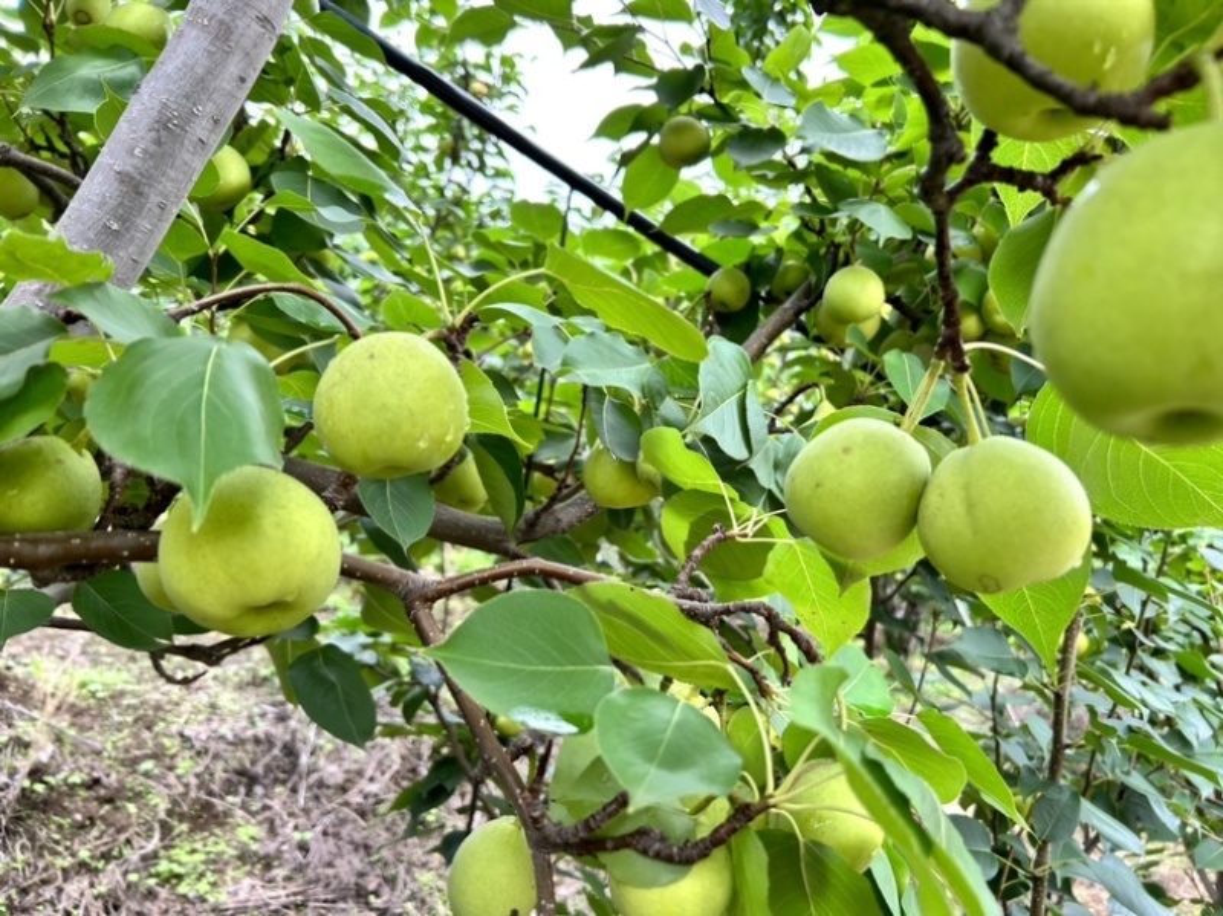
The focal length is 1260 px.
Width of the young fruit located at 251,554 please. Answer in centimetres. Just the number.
6.0
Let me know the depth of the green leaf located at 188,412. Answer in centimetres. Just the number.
39.2
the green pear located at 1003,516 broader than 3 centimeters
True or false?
true
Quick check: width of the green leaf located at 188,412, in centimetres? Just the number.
6.2
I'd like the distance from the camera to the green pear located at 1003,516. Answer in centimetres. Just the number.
41.8
